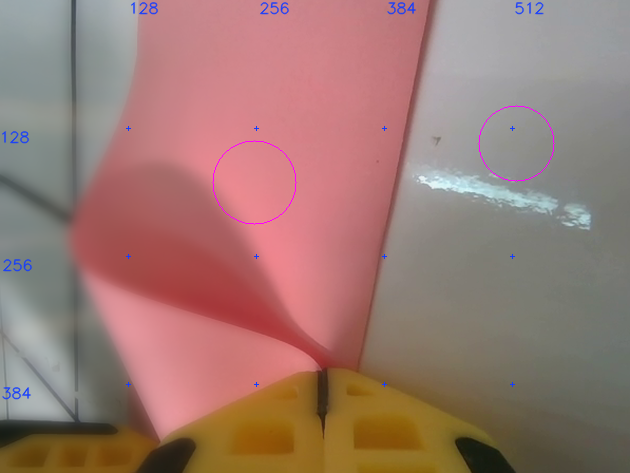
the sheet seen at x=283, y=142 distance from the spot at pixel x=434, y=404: 6.4 centimetres
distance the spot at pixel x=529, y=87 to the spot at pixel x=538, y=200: 1.8 centimetres
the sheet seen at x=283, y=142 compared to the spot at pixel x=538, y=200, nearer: the spot at pixel x=538, y=200
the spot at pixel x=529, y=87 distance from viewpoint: 6.6 centimetres
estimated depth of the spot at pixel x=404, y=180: 8.1 centimetres
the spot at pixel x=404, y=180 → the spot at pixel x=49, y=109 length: 16.3 centimetres
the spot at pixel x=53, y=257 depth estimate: 19.1 centimetres
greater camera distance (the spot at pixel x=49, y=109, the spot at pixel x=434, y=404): the spot at pixel x=49, y=109
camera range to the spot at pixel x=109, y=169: 14.0 centimetres
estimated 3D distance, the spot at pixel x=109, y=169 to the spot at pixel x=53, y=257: 7.9 centimetres
